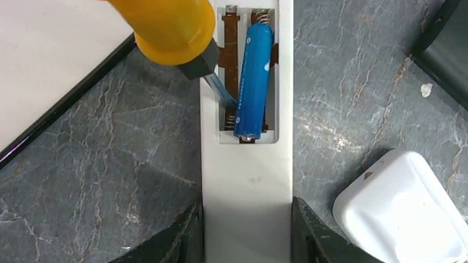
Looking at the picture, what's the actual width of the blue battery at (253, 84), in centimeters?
That'd be about 1 centimeter.

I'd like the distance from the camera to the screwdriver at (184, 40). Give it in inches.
About 3 inches.

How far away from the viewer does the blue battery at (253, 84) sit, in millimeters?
127 millimeters.

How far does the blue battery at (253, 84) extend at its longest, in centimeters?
4 centimeters.

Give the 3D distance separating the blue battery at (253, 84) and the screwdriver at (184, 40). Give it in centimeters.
It's about 5 centimeters.

